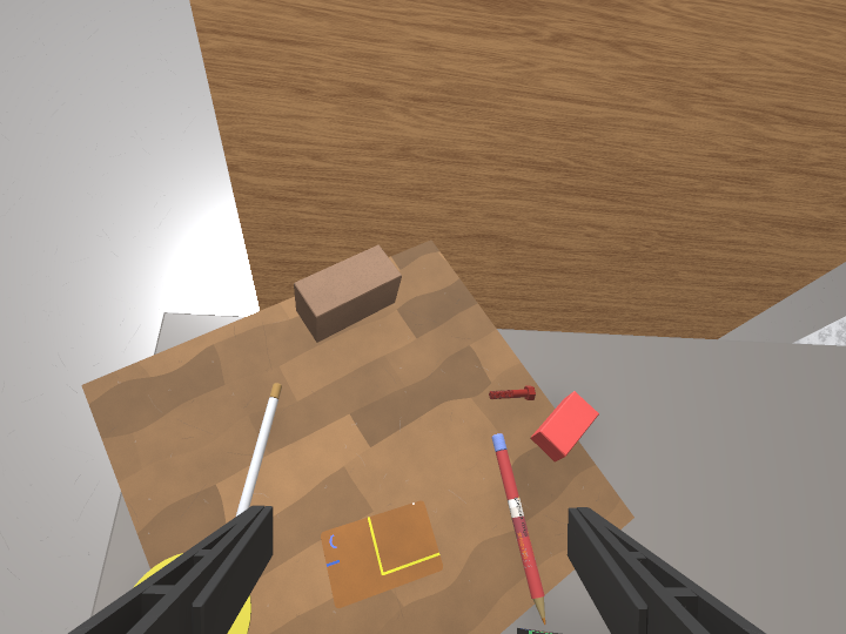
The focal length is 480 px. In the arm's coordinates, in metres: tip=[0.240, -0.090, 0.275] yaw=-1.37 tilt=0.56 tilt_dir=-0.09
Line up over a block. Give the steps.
Block: at (564, 426)
Going straight down, the gripper lands at: (357, 561)
Gap right in the image ≈ 0.174 m
Gap up in the image ≈ 0.107 m
Image right, in the arm's axes = (cos(yaw), sin(yaw)) = (cos(-1.37), sin(-1.37)) = (0.199, -0.980)
Image up, in the arm's axes = (-sin(yaw), cos(yaw)) = (0.980, 0.199)
Move = gap right × image right + gap up × image up = 0.174 × (0.199, -0.980) + 0.107 × (0.980, 0.199) = (0.139, -0.149) m
Target = tip + move = (0.240, -0.090) + (0.139, -0.149) = (0.379, -0.239) m
Length of the move = √(0.139² + (-0.149)²) = 0.204 m
Lined up already (within 0.02 m)? 0.204 ≥ 0.02, so no
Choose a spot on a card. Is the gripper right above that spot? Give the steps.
Card: at (380, 553)
Going straight down, the gripper lands at: (357, 561)
Gap right in the image ≈ 0.016 m
Gap up in the image ≈ 0.006 m
Image right, in the arm's axes = (cos(yaw), sin(yaw)) = (cos(-1.37), sin(-1.37)) = (0.199, -0.980)
Image up, in the arm's axes = (-sin(yaw), cos(yaw)) = (0.980, 0.199)
Move = gap right × image right + gap up × image up = 0.016 × (0.199, -0.980) + 0.006 × (0.980, 0.199) = (0.009, -0.014) m
Target = tip + move = (0.240, -0.090) + (0.009, -0.014) = (0.249, -0.104) m
Length of the move = √(0.009² + (-0.014)²) = 0.017 m
Lined up (within 0.02 m)? 0.017 < 0.02, so yes
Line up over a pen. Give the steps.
Pen: at (260, 449)
Going straight down, the gripper lands at: (357, 561)
Gap right in the image ≈ -0.084 m
Gap up in the image ≈ 0.080 m
Image right, in the arm's axes = (cos(yaw), sin(yaw)) = (cos(-1.37), sin(-1.37)) = (0.199, -0.980)
Image up, in the arm's axes = (-sin(yaw), cos(yaw)) = (0.980, 0.199)
Move = gap right × image right + gap up × image up = -0.084 × (0.199, -0.980) + 0.080 × (0.980, 0.199) = (0.062, 0.098) m
Target = tip + move = (0.240, -0.090) + (0.062, 0.098) = (0.302, 0.008) m
Length of the move = √(0.062² + 0.098²) = 0.116 m
Lined up already (within 0.02 m)? 0.116 ≥ 0.02, so no
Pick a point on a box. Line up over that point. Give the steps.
Box: at (347, 292)
Going straight down, the gripper lands at: (357, 561)
Gap right in the image ≈ -0.026 m
Gap up in the image ≈ 0.208 m
Image right, in the arm's axes = (cos(yaw), sin(yaw)) = (cos(-1.37), sin(-1.37)) = (0.199, -0.980)
Image up, in the arm's axes = (-sin(yaw), cos(yaw)) = (0.980, 0.199)
Move = gap right × image right + gap up × image up = -0.026 × (0.199, -0.980) + 0.208 × (0.980, 0.199) = (0.199, 0.067) m
Target = tip + move = (0.240, -0.090) + (0.199, 0.067) = (0.439, -0.023) m
Length of the move = √(0.199² + 0.067²) = 0.210 m
Lined up already (within 0.02 m)? 0.210 ≥ 0.02, so no
